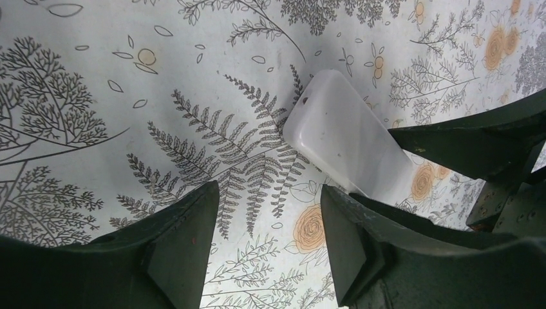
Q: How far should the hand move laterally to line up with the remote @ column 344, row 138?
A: For the remote @ column 344, row 138: 4.9 centimeters to the right.
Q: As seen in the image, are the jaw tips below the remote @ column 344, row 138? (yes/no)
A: Yes.
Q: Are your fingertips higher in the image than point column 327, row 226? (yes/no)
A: Yes.
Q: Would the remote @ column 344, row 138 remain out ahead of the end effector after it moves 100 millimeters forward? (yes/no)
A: no
